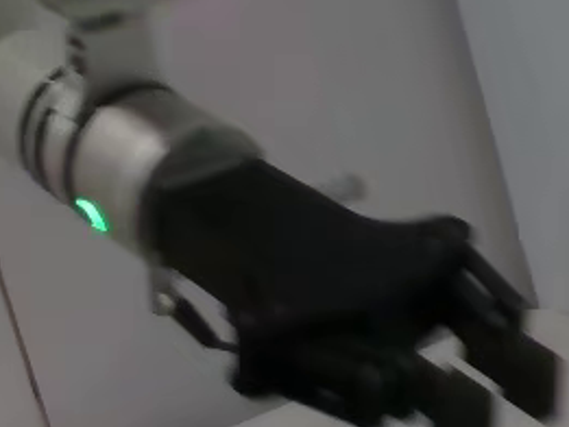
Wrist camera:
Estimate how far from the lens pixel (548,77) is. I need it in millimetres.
915 mm
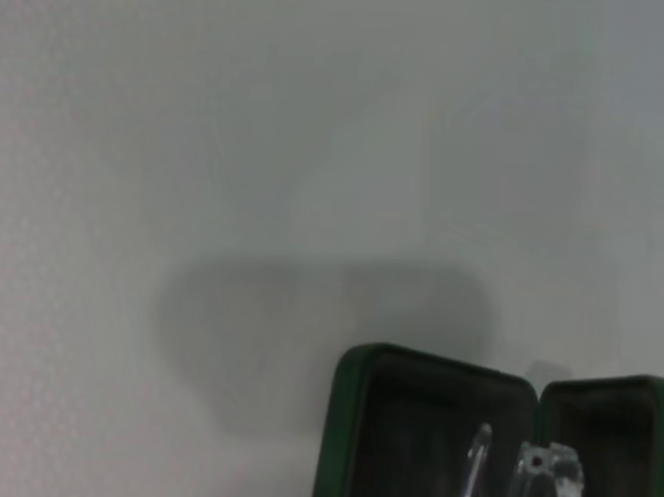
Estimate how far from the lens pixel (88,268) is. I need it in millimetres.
212 mm
